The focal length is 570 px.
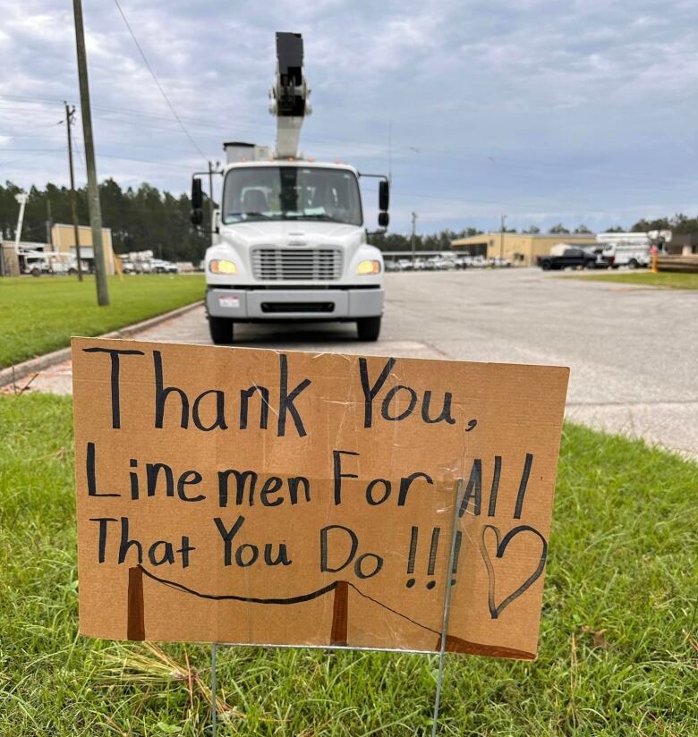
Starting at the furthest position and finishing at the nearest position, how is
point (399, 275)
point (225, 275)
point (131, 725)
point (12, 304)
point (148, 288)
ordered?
point (399, 275), point (148, 288), point (12, 304), point (225, 275), point (131, 725)

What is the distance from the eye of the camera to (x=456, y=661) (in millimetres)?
1595

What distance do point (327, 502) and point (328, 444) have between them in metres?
0.13

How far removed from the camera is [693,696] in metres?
1.43

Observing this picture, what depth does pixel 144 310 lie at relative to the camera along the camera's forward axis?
10.8 meters

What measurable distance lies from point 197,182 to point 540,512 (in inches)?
308

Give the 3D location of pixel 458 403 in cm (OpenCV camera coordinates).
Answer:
(22, 7, 115)

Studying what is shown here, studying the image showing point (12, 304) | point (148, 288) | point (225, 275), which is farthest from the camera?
point (148, 288)

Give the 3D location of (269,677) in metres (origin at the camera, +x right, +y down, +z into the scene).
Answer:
(-0.21, 0.82, 1.50)

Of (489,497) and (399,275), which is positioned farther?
(399,275)

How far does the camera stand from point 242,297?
7262 mm

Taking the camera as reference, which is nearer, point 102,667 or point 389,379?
point 389,379

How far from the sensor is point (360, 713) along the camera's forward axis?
4.58 ft

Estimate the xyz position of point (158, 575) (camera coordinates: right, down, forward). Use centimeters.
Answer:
(-41, 45, 123)

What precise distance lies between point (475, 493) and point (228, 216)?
7.66 meters

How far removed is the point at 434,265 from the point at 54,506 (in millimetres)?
75239

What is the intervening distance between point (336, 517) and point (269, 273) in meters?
6.44

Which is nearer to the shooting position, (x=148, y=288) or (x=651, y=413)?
(x=651, y=413)

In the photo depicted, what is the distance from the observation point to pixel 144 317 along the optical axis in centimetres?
977

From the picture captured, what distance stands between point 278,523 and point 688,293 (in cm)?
1895

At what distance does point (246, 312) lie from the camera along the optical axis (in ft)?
24.0

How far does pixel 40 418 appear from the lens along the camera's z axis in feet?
11.9

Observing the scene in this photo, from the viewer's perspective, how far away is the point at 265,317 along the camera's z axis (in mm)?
7453
